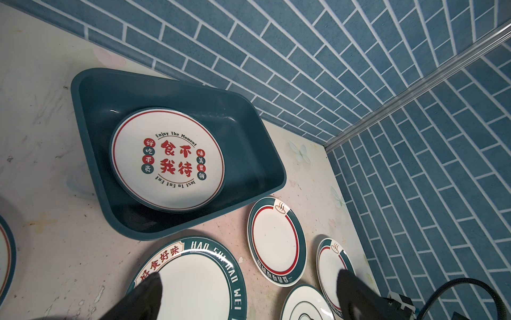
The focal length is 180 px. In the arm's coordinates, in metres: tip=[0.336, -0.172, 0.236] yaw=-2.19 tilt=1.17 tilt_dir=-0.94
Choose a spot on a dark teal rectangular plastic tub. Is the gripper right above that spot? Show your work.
Dark teal rectangular plastic tub: at (110, 94)
Going straight down, the gripper lands at: (147, 296)
Error right in the picture: about -0.135 m
Error up in the picture: about 0.255 m
Picture right, in the arm's axes = (cos(yaw), sin(yaw)) = (cos(-2.19), sin(-2.19)) = (-0.580, -0.814)
Picture up, in the arm's axes = (-sin(yaw), cos(yaw)) = (0.814, -0.580)
Move = error right * picture right + error up * picture up = -0.135 * (-0.580, -0.814) + 0.255 * (0.814, -0.580) = (0.286, -0.038) m
Goal = tip + move = (0.336, -0.172) + (0.286, -0.038) = (0.622, -0.210) m
Distance to move = sqrt(0.286^2 + (-0.038)^2) = 0.289 m
Lined up (within 0.02 m)? 0.289 >= 0.02, so no
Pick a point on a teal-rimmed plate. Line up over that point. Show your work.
Teal-rimmed plate: at (275, 236)
Going straight down, the gripper lands at: (147, 296)
Error right in the picture: about 0.246 m
Error up in the picture: about 0.114 m
Picture right, in the arm's axes = (cos(yaw), sin(yaw)) = (cos(-2.19), sin(-2.19)) = (-0.580, -0.814)
Picture up, in the arm's axes = (-sin(yaw), cos(yaw)) = (0.814, -0.580)
Move = error right * picture right + error up * picture up = 0.246 * (-0.580, -0.814) + 0.114 * (0.814, -0.580) = (-0.050, -0.266) m
Goal = tip + move = (0.336, -0.172) + (-0.050, -0.266) = (0.286, -0.438) m
Distance to move = sqrt((-0.050)^2 + (-0.266)^2) = 0.271 m
Lined up to begin with (within 0.02 m)? 0.271 >= 0.02, so no
